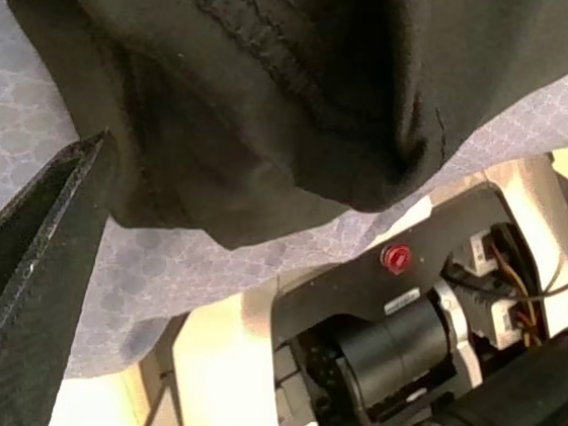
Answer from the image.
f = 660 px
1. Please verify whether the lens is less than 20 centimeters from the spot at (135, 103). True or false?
true
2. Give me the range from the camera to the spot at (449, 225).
Roughly 62.8 centimeters from the viewpoint.
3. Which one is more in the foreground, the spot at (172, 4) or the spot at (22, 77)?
The spot at (172, 4) is nearer.
